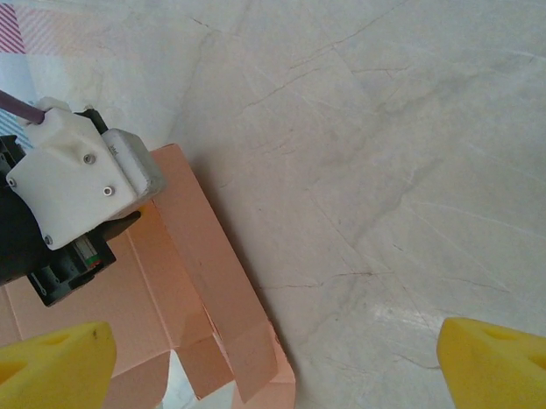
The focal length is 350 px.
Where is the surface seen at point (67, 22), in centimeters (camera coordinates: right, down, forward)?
(-25.0, -22.2, 41.5)

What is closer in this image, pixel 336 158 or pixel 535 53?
pixel 535 53

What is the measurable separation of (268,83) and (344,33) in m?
0.06

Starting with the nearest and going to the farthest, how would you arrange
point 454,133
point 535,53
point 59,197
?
1. point 535,53
2. point 454,133
3. point 59,197

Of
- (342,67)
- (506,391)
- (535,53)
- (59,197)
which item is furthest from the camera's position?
(59,197)

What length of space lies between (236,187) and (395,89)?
0.432 ft

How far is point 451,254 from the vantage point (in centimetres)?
14.9

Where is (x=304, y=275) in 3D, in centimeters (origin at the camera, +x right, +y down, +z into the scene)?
(2.0, 4.5, 21.7)

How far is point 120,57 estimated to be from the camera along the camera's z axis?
0.34 m

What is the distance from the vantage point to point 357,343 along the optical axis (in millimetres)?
199

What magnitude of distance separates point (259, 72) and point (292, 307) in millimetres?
153

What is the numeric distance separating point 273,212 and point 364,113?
8.9 centimetres

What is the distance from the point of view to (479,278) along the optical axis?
0.470ft

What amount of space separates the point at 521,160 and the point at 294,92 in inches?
4.44

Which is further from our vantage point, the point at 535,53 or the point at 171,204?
the point at 171,204

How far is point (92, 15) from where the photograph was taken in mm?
361

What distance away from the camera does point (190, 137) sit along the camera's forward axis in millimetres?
276

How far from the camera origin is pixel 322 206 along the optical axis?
7.67 inches

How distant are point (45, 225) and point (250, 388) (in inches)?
6.59

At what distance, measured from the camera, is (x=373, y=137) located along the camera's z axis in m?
0.16

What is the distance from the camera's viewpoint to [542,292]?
0.13 m

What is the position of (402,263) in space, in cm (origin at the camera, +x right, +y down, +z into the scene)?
(6.3, 2.9, 16.7)

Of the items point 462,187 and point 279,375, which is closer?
point 462,187
